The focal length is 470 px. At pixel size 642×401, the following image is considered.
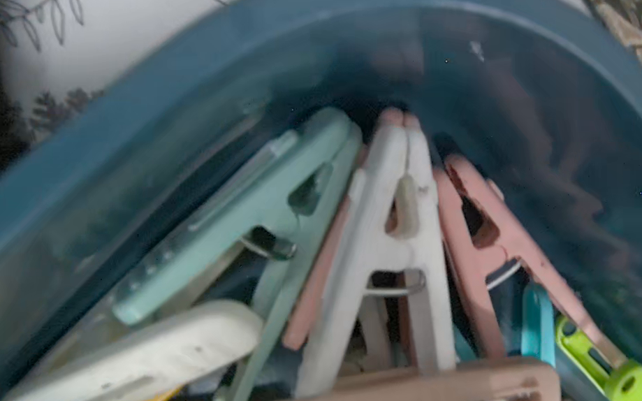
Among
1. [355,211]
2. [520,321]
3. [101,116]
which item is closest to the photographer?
[101,116]

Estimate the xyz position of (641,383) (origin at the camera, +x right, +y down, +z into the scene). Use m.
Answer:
(0.083, 0.045, 0.109)

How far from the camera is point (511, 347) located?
0.125 m

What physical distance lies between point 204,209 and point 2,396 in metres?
0.053

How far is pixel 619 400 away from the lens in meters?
0.109

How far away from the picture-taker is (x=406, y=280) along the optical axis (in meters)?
0.098

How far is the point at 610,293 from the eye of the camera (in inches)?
4.48

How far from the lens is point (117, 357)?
0.326 feet

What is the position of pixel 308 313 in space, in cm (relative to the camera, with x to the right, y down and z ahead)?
(-0.1, 2.2, 10.5)

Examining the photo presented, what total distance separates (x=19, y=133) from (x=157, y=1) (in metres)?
0.040

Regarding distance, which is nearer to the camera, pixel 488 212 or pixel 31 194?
pixel 31 194

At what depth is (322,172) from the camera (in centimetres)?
10.2

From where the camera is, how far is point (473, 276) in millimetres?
107

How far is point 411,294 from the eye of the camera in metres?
0.097

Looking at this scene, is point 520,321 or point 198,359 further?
point 520,321

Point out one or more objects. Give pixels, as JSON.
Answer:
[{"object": "bin", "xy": [188, 68]}]

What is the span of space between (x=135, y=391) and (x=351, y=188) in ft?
0.179
